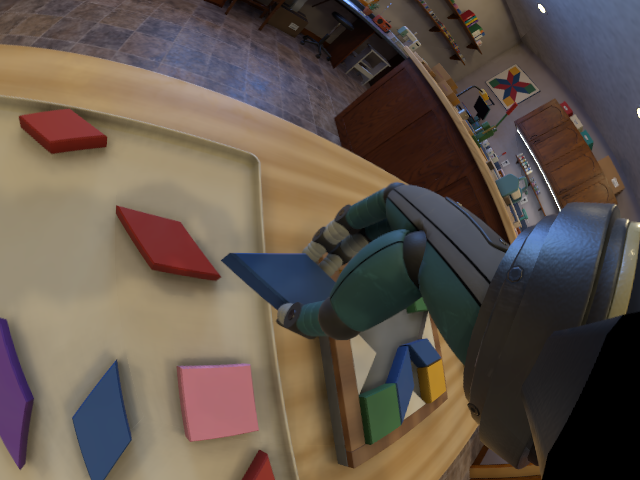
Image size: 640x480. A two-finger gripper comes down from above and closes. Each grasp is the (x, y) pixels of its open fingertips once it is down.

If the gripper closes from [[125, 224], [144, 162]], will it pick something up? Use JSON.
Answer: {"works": false, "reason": "finger_hits_object"}

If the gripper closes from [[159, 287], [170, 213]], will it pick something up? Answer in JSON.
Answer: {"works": true}

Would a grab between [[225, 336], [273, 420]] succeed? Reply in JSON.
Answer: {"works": false, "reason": "slips"}

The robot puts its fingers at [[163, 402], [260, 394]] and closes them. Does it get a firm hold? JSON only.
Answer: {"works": true}

